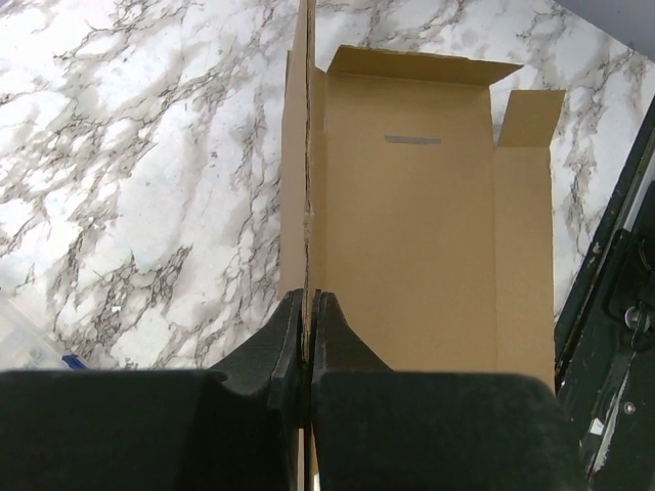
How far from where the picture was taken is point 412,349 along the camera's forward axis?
37.5 centimetres

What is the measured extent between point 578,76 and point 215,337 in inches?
22.06

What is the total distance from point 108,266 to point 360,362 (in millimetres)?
382

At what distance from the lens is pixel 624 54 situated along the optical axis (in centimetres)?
54.7

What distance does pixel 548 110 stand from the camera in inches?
15.40

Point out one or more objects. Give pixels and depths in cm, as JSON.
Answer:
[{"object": "box floor", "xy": [420, 225], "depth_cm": 38.9}]

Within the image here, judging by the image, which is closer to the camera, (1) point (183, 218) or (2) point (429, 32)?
(1) point (183, 218)

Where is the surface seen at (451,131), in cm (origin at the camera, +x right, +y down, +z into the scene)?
(12.1, -12.0, 40.1)

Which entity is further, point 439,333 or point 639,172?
point 639,172

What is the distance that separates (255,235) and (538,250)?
0.940 feet

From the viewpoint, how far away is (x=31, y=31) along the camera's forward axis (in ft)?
1.436

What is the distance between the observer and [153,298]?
0.390 meters

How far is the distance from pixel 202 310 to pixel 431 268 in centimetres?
22.7

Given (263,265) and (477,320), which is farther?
(263,265)

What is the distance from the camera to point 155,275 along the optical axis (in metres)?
0.396

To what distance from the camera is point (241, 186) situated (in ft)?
1.406

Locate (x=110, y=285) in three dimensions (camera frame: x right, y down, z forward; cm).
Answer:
(-21.5, 3.4, 38.8)

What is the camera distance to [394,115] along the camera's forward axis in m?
0.393
